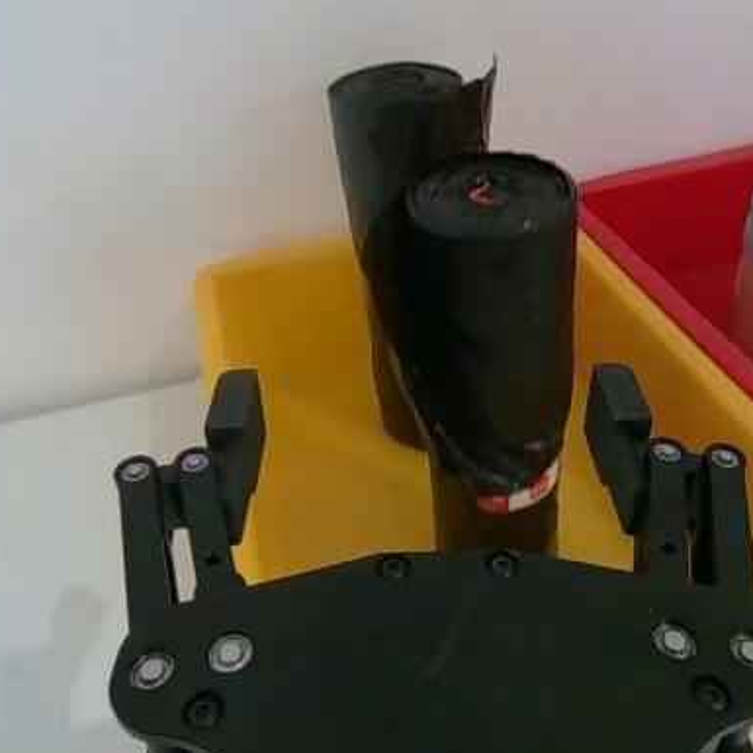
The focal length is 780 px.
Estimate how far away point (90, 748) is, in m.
0.254
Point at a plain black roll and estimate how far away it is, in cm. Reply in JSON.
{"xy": [478, 306], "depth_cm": 18.8}
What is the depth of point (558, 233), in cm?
18.2
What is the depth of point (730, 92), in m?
0.414
